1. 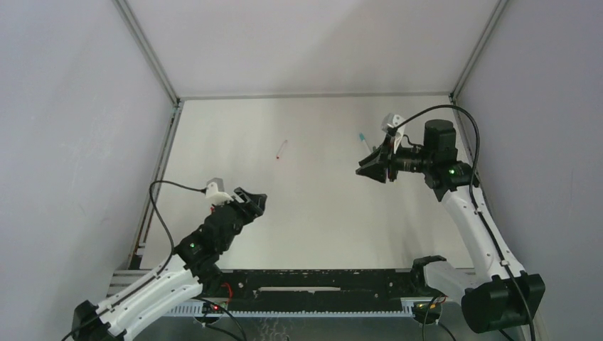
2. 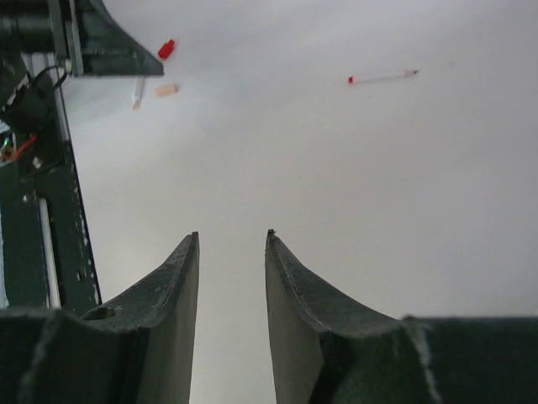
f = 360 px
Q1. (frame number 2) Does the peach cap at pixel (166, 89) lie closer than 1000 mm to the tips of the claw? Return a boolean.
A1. True

